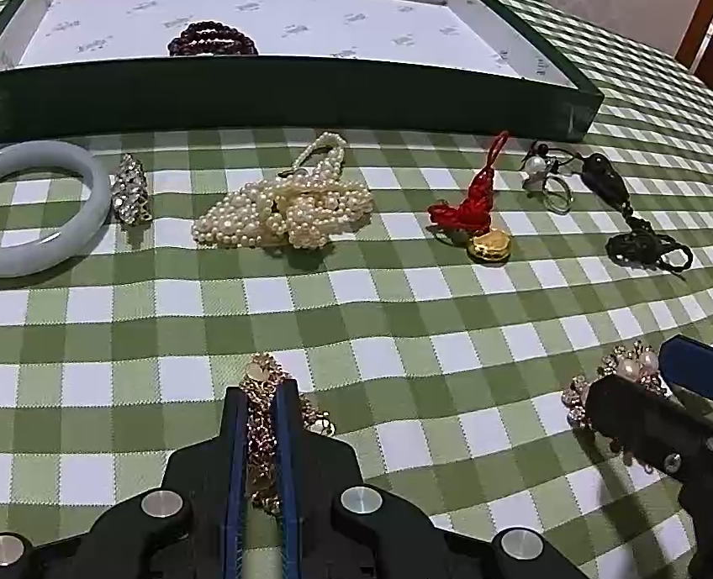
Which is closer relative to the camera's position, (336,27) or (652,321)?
(652,321)

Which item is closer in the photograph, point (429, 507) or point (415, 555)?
point (415, 555)

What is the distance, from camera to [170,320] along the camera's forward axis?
14.9 cm

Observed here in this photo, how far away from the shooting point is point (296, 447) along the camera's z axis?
0.097 m

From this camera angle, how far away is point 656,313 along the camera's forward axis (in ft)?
0.672

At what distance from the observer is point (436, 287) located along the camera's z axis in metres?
0.183

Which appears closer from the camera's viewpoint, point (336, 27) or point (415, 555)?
point (415, 555)

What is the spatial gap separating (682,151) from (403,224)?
29.1cm

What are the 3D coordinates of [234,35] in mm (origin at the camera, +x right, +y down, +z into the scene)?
(-63, -141, 255)

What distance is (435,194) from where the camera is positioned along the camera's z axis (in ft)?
0.712

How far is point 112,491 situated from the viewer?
0.112 m

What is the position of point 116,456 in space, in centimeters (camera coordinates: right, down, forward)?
(-6.1, 4.4, 11.9)

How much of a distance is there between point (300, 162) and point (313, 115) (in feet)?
0.104

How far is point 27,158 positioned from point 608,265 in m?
0.255

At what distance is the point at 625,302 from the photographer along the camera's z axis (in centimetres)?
20.4

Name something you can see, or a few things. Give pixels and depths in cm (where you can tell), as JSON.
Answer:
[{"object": "dark bead bracelet", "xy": [214, 39]}, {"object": "dark green tray", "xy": [282, 102], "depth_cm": 21.3}, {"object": "gold chain", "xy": [262, 451]}, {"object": "gold charm", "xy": [479, 212], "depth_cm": 20.0}, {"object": "pale jade bangle", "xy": [21, 207]}]

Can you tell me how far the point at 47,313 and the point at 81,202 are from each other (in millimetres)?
52

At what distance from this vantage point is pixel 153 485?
4.59 inches
